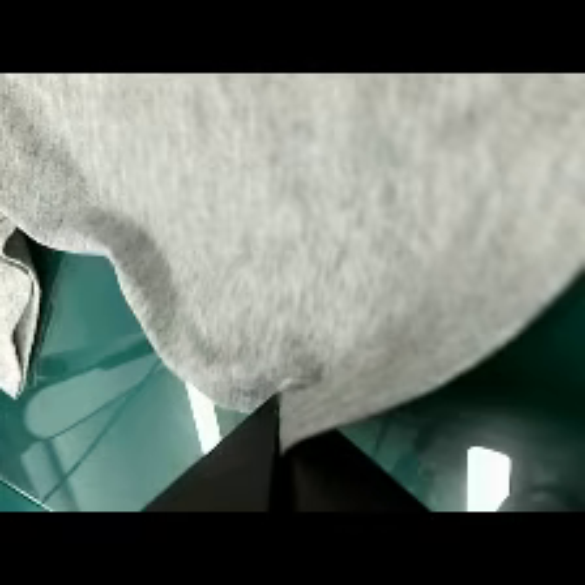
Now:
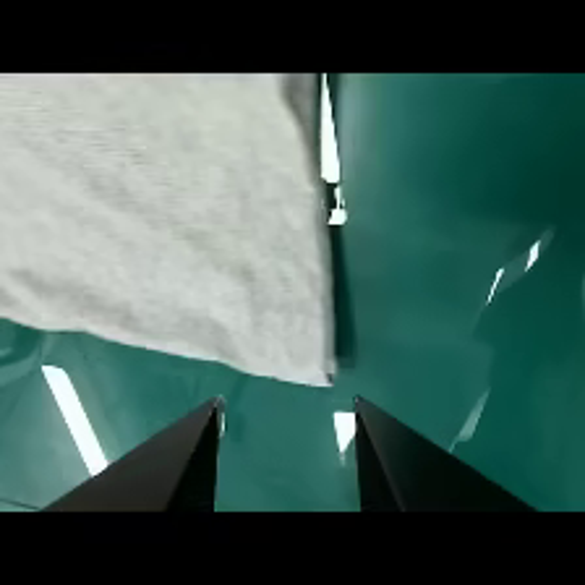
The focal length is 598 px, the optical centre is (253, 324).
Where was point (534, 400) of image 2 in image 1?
out of view
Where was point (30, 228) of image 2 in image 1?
[322, 153]
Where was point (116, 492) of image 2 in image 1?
on the gripper
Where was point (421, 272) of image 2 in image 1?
out of view
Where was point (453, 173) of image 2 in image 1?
out of view
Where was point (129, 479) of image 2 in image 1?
on the gripper
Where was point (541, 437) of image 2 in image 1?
out of view
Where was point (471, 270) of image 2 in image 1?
out of view
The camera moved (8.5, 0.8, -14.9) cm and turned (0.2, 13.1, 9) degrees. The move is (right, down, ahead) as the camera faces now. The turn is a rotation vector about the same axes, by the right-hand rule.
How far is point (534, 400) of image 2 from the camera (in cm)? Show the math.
Match in image 1: out of view, so can't triangulate
Depth ~ 22.8 cm
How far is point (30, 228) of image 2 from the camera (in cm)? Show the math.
Match in image 1: (322, 153)
Lens distortion: small
Without the rotation = (322, 153) rotated by (-0.2, -13.1, -9) degrees = (158, 156)
Parallax in x = 158 - 30 = 128 px
Pixels from centre = 158 - 253 = -95 px
Depth = (focal length * move right - pixels from centre * move ahead) / parallax = (598 * 8.5 - (-95) * (-14.9)) / 128 = (5083 - 1415.5) / 128 = 3667.5 / 128 = 28.7 cm
